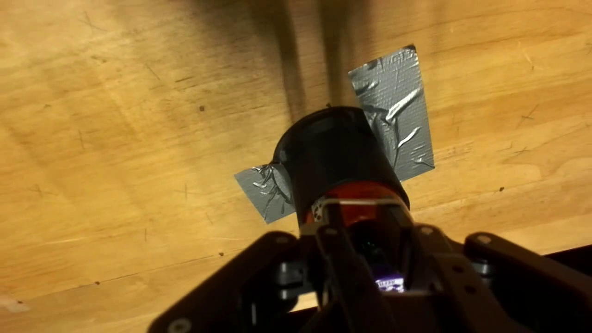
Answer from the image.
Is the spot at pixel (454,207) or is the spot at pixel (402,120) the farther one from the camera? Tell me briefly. The spot at pixel (454,207) is deeper.
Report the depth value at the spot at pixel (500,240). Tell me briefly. It's 0.120 metres away.
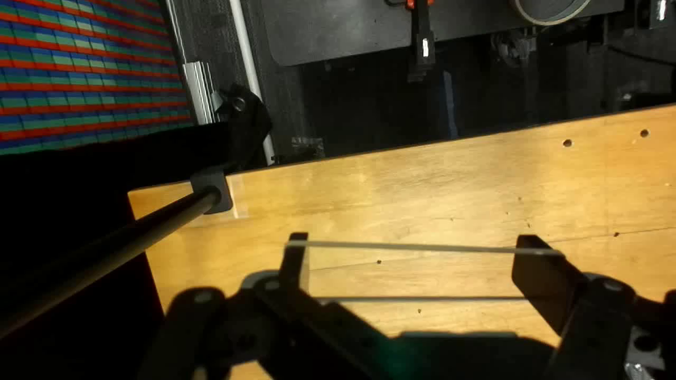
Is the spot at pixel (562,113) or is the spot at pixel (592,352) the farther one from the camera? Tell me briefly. The spot at pixel (562,113) is deeper.
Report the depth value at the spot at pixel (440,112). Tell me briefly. It's 1.355 metres away.
